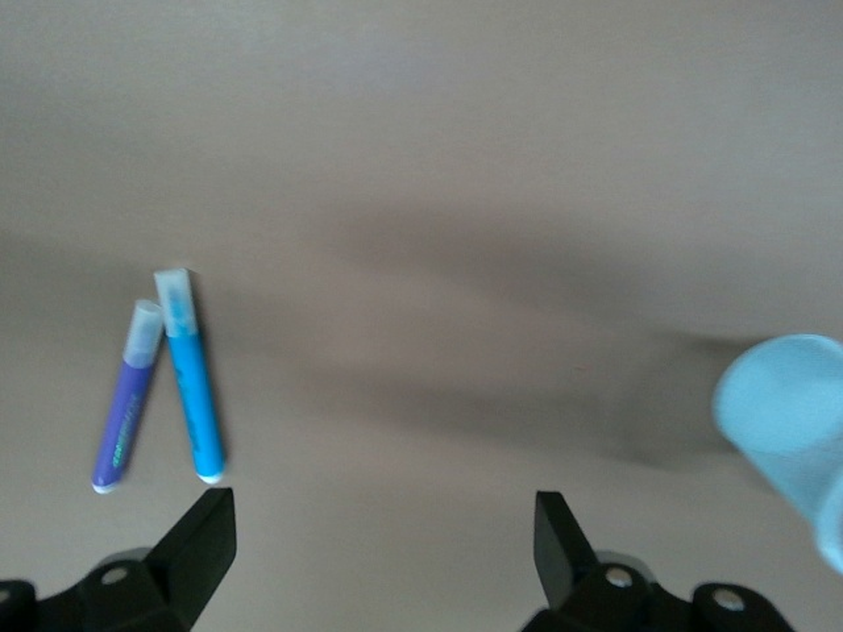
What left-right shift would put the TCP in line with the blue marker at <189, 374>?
Just about 11.7 cm to the left.
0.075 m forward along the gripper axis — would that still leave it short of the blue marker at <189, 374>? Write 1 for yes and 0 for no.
1
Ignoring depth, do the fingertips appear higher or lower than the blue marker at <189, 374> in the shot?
The fingertips are lower in the shot.
